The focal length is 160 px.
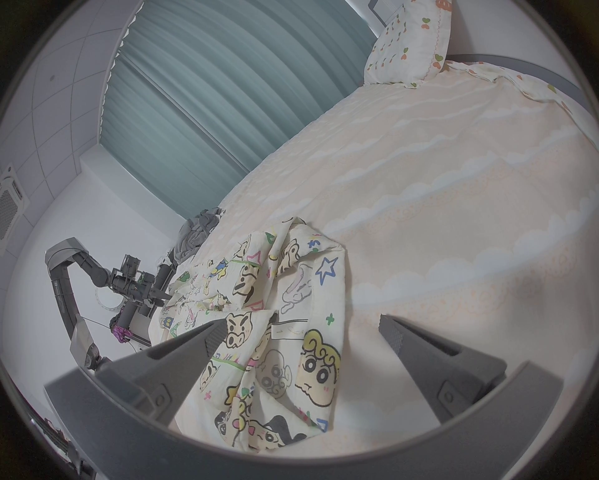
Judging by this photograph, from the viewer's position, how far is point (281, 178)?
42.0cm

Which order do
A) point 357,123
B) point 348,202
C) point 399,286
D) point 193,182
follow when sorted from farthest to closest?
point 193,182, point 357,123, point 348,202, point 399,286

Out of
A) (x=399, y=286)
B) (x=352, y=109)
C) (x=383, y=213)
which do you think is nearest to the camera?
(x=399, y=286)

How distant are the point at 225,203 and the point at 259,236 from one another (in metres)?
1.140

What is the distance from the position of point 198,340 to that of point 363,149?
277mm

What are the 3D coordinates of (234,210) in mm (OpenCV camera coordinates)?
(-264, -126, 629)

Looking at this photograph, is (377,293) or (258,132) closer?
(377,293)

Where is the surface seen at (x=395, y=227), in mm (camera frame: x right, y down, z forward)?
(74, -11, 112)

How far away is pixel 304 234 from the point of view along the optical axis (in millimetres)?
160

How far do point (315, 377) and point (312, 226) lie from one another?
146 millimetres

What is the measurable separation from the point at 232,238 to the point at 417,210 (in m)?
0.378

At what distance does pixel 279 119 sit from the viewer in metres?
1.203

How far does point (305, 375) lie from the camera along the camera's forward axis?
84 millimetres

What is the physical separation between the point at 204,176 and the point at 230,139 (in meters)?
0.627

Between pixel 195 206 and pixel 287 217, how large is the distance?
8.237 ft

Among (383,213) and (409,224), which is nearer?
(409,224)

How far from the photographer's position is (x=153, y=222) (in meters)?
1.988

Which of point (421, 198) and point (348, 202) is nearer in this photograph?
point (421, 198)

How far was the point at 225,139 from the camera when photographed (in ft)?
4.521

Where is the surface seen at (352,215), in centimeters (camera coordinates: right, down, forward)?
(5.2, -2.6, 15.2)

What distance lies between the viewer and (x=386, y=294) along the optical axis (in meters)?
0.090

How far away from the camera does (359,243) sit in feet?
0.417

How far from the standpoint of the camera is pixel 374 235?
0.121m
